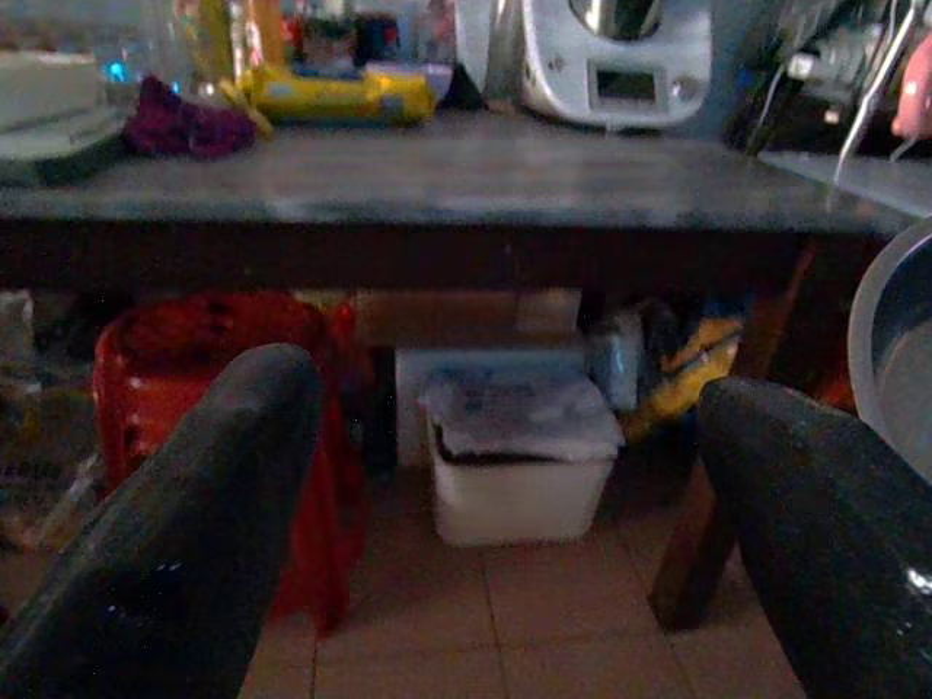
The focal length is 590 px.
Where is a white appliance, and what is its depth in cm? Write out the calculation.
Position in the image: (609, 64)
Endpoints: (523, 64), (711, 64)
Size in the image = 711 - 523 = 188 px
Real size ≈ 27.2 cm
Depth = focal length × real size / size in the image = 590 × 27.2 / 188 = 85.4 cm
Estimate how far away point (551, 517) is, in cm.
103.2
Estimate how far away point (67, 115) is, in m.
0.58
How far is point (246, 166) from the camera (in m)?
0.56
